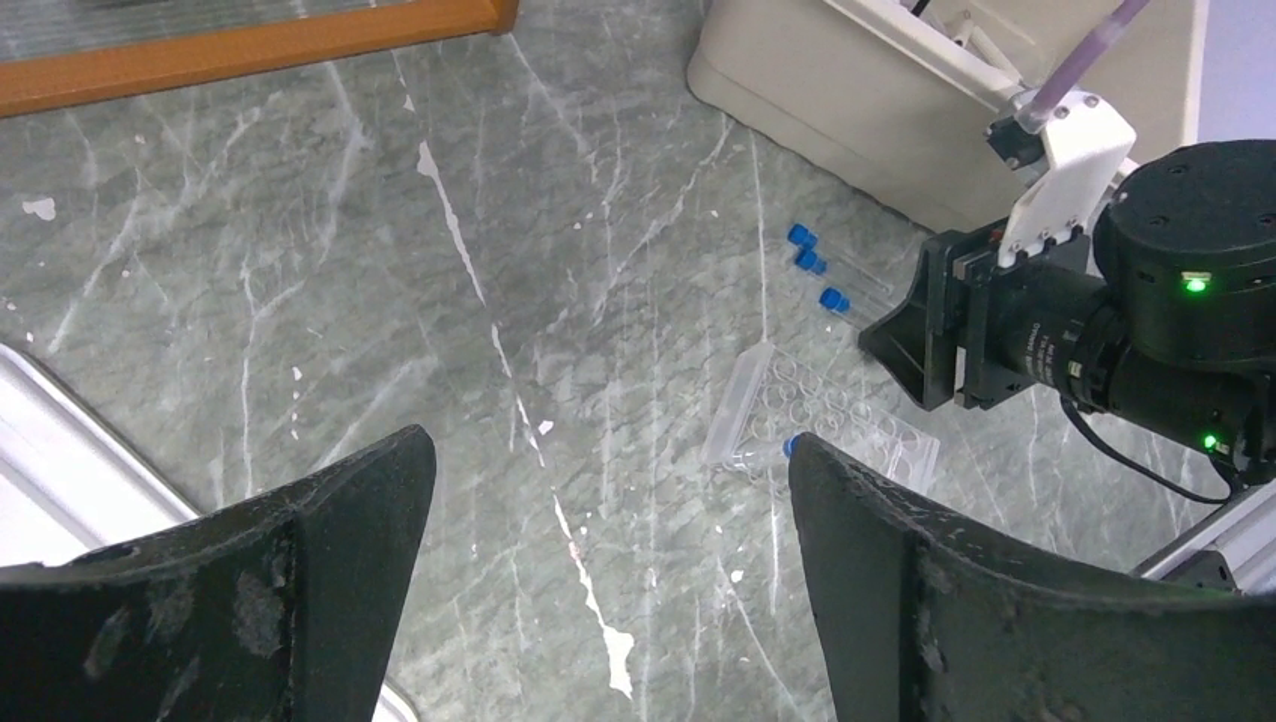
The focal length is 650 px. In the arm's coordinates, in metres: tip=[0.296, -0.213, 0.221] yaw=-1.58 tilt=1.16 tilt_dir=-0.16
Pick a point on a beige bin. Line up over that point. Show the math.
Beige bin: at (852, 78)
Going straight down, the gripper lands at: (491, 491)
Gap right in the picture ≈ 0.169 m
Gap up in the picture ≈ 0.223 m
Picture right, in the arm's axes = (cos(yaw), sin(yaw)) = (cos(-1.58), sin(-1.58)) = (-0.009, -1.000)
Picture up, in the arm's axes = (-sin(yaw), cos(yaw)) = (1.000, -0.009)
Move = gap right × picture right + gap up × picture up = 0.169 × (-0.009, -1.000) + 0.223 × (1.000, -0.009) = (0.221, -0.171) m
Goal = tip + move = (0.296, -0.213) + (0.221, -0.171) = (0.517, -0.384) m
Length of the move = √(0.221² + (-0.171)²) = 0.279 m
Lined up before moving (within 0.02 m)? 0.279 ≥ 0.02, so no
